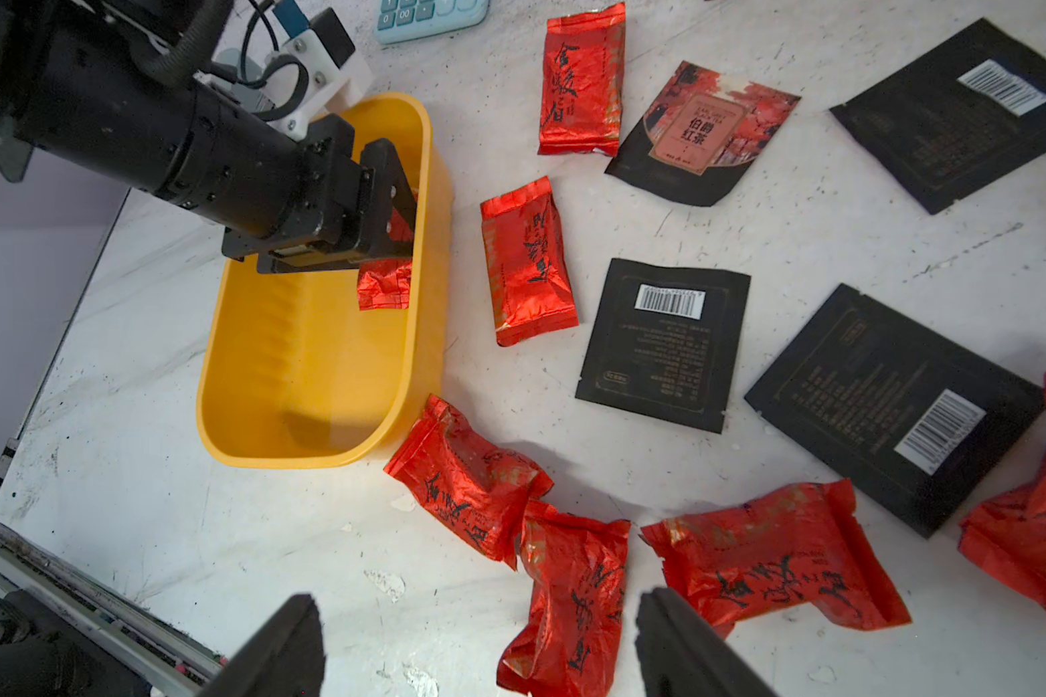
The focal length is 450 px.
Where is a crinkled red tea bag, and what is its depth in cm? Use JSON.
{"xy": [472, 480], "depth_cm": 24.4}
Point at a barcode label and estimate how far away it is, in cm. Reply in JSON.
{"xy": [949, 419], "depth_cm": 20.4}
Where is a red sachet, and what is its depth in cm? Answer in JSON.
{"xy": [557, 661], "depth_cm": 20.9}
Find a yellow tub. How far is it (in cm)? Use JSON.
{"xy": [320, 374], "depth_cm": 34.8}
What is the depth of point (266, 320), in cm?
35.1
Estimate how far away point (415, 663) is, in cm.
26.4
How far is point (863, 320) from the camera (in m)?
0.23
